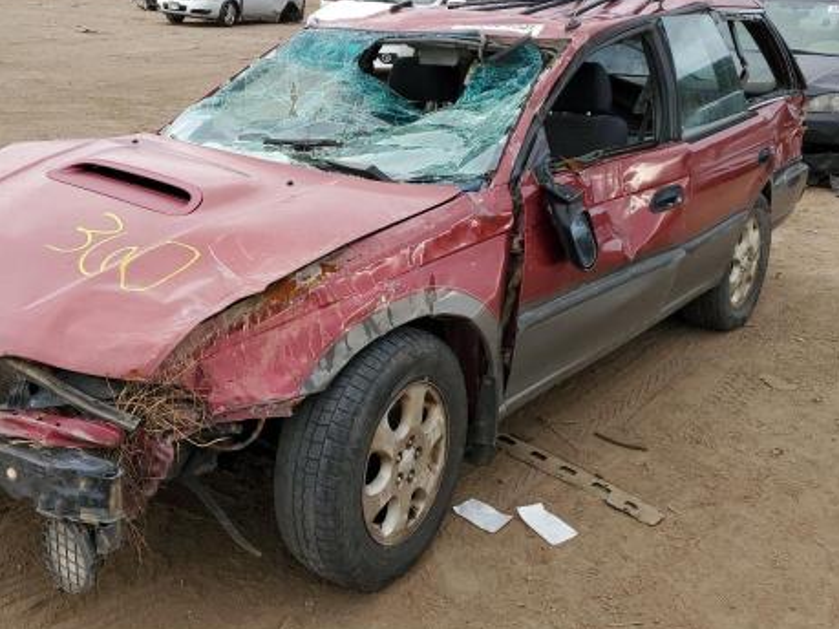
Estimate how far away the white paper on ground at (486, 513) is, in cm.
320.1
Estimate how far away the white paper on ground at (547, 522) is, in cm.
317.0
